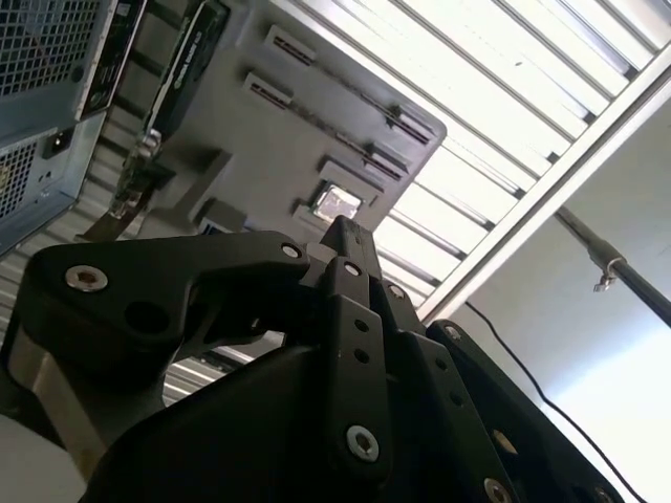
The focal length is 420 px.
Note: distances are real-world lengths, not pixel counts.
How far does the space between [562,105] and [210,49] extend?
275 millimetres

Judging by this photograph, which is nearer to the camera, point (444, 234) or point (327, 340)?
point (327, 340)

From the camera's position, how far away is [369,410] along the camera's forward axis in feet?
0.226

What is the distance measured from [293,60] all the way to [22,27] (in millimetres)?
162

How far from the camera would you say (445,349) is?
99 millimetres

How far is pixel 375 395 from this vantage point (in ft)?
0.240

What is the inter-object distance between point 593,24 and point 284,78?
0.766ft

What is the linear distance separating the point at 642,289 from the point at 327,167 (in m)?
0.380

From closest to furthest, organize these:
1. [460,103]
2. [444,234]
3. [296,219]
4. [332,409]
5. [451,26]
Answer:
1. [332,409]
2. [451,26]
3. [460,103]
4. [296,219]
5. [444,234]

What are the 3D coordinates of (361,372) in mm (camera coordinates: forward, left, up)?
(77, -5, -23)

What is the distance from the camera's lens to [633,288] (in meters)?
0.465

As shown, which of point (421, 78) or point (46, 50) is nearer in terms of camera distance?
point (46, 50)

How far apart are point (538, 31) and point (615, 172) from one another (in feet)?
2.546

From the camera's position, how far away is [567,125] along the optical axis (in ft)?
1.122

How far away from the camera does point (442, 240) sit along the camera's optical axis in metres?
0.401

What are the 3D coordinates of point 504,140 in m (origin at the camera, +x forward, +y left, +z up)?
(0.350, -0.144, 0.093)

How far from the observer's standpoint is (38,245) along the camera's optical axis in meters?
0.408

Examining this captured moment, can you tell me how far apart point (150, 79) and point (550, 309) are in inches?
39.15

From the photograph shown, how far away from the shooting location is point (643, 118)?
0.337 metres

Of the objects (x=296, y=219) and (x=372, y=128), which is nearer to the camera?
(x=372, y=128)

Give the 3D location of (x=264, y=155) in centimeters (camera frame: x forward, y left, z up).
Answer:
(34.9, 5.9, 8.0)

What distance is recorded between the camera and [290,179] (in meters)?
0.359

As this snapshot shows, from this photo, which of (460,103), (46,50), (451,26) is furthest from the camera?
(460,103)
